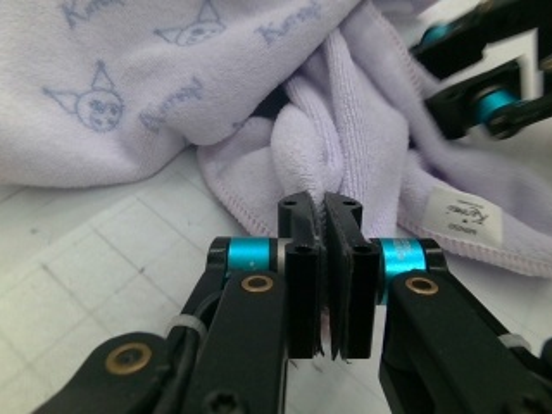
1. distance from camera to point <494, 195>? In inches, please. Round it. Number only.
6
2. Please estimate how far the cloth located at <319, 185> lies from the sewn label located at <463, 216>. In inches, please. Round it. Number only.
3
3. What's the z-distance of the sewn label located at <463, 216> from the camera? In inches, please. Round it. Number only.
6
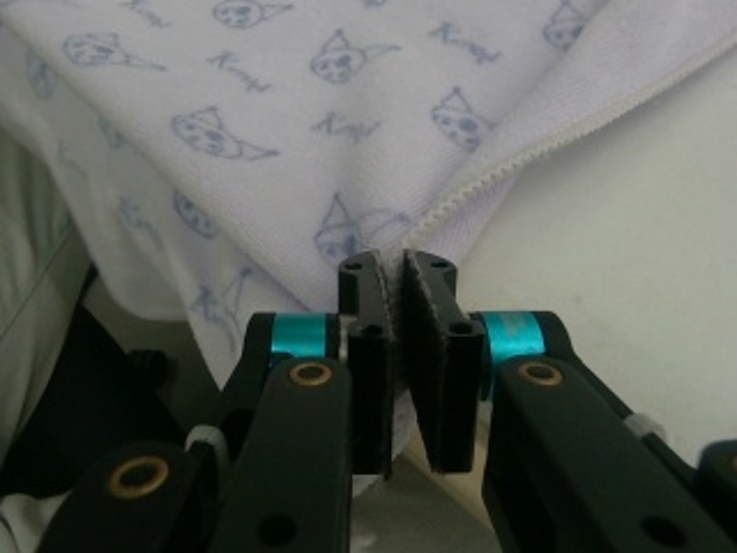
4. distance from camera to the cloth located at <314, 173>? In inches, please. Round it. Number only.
5
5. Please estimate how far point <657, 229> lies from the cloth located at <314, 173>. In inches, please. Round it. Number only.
4
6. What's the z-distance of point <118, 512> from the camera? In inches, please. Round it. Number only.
2
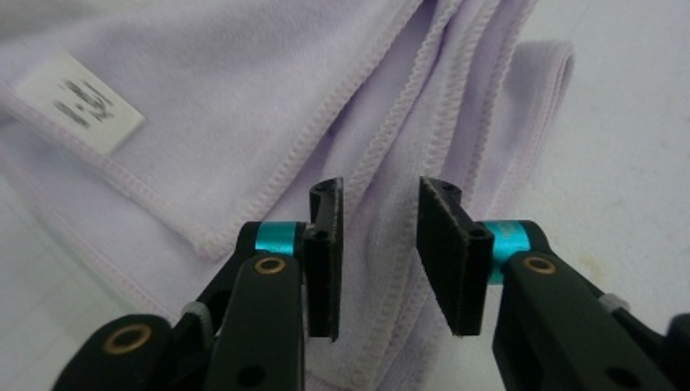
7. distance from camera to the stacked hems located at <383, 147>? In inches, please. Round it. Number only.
5
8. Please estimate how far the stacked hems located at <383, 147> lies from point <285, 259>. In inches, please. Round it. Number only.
3
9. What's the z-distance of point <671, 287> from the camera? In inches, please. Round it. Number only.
5
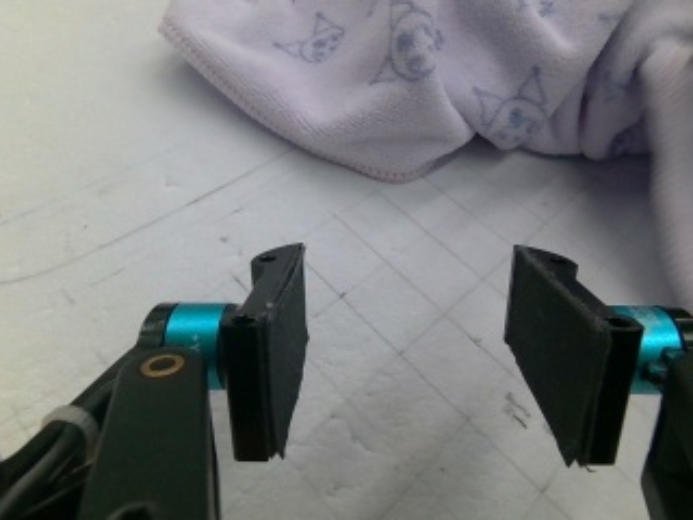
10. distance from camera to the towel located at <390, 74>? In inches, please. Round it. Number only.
6
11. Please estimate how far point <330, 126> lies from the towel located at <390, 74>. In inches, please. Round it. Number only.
1
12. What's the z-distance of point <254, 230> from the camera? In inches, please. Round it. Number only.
6
